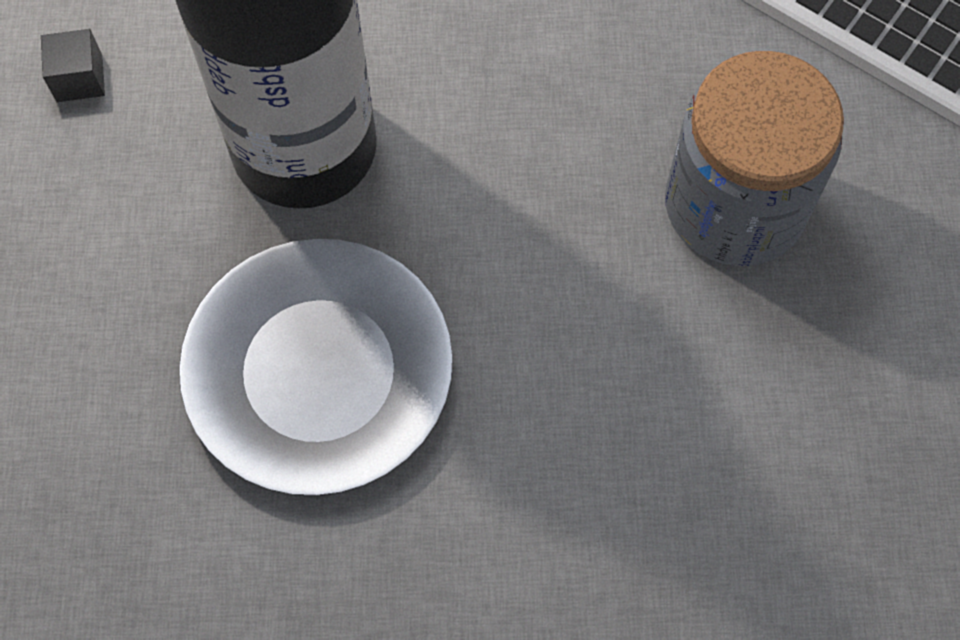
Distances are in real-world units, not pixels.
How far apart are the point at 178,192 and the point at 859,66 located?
0.419 metres

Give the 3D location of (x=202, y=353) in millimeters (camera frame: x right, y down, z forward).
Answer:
(-154, 19, 780)

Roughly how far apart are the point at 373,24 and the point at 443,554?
0.336m

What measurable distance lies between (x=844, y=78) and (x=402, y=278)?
301mm

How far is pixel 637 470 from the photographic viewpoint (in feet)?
2.522

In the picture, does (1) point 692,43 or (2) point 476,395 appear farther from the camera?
(1) point 692,43

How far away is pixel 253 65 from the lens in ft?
2.239

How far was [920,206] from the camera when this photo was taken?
0.828m

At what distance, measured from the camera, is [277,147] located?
2.489ft

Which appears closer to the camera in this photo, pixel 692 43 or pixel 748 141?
pixel 748 141

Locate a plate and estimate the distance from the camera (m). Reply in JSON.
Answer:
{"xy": [315, 366], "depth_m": 0.787}

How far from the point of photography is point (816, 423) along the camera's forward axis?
30.65 inches

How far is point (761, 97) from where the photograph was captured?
0.732 metres

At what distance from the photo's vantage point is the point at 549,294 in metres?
0.807

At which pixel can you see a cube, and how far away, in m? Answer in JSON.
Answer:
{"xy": [72, 65], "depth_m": 0.830}

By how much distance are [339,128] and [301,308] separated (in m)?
0.107

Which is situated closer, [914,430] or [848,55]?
[914,430]

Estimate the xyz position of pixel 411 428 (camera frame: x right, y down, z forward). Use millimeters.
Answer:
(-37, 59, 763)

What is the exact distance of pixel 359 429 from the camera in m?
0.773
